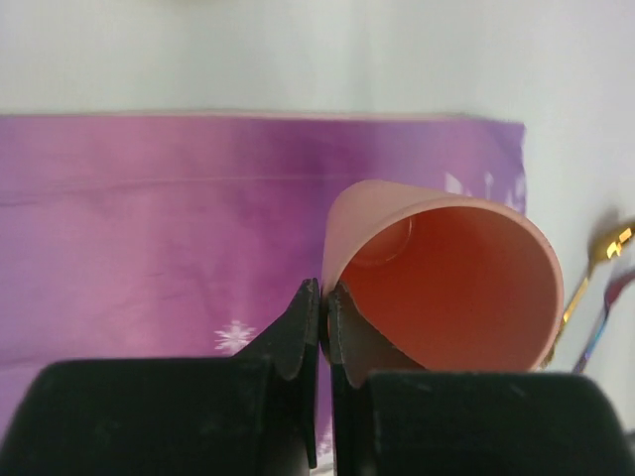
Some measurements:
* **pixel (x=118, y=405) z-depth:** 3 centimeters
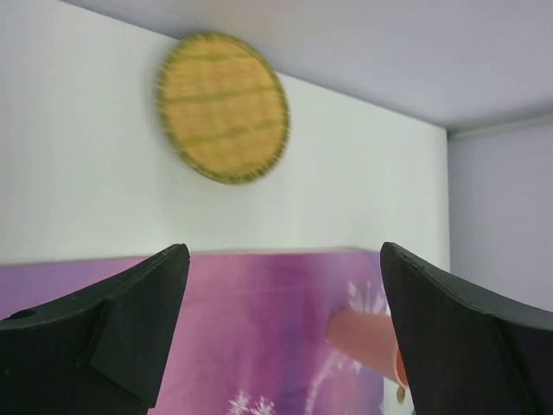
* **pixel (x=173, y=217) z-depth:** 37 centimeters
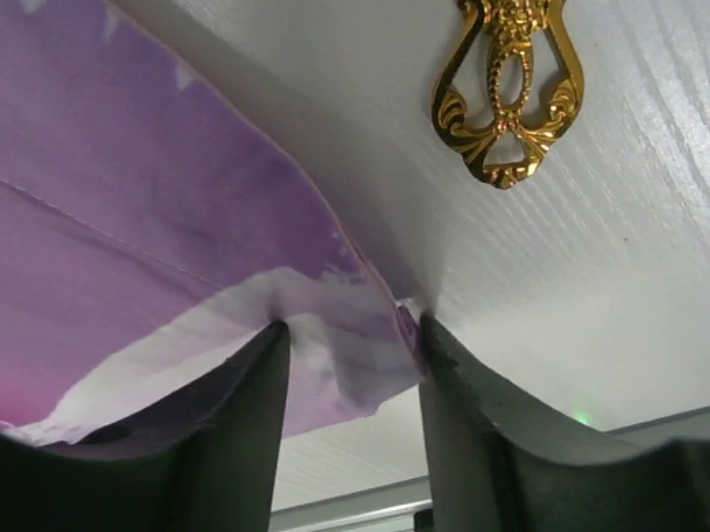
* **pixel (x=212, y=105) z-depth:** 9 centimeters
